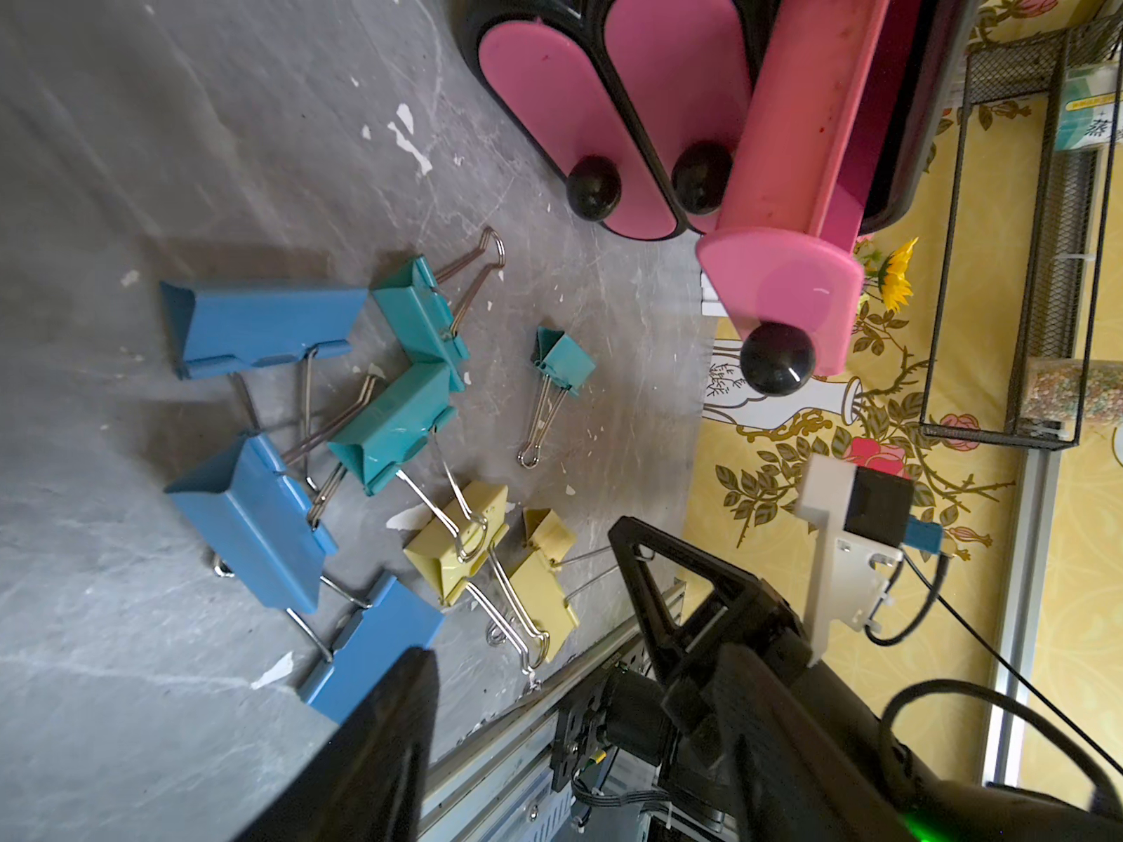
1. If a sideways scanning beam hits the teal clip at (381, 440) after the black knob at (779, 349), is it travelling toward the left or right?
left
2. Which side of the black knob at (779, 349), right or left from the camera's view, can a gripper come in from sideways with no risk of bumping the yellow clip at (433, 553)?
right
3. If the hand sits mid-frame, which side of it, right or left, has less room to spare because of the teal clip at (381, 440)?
left
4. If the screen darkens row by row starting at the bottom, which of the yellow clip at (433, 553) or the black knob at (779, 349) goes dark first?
the yellow clip
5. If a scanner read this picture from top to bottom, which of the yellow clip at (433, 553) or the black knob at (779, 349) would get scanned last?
the yellow clip
